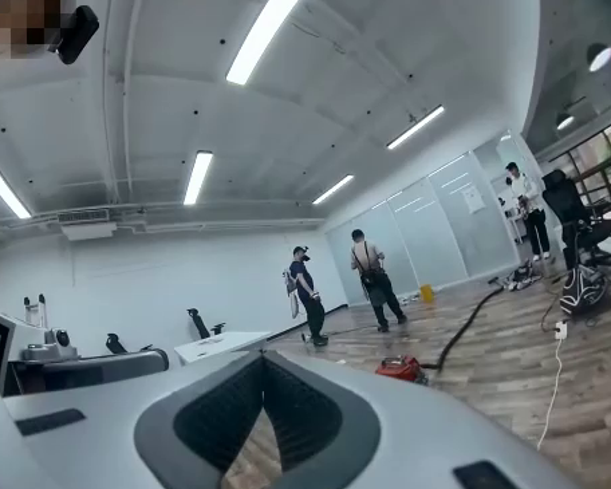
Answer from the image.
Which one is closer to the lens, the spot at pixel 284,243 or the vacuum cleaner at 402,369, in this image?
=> vacuum cleaner at 402,369
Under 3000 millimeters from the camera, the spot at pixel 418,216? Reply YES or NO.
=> NO
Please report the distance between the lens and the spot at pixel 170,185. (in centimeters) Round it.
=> 364
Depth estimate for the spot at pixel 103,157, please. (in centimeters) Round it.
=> 207
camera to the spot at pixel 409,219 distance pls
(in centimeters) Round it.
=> 501
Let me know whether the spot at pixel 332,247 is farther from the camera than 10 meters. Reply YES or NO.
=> NO
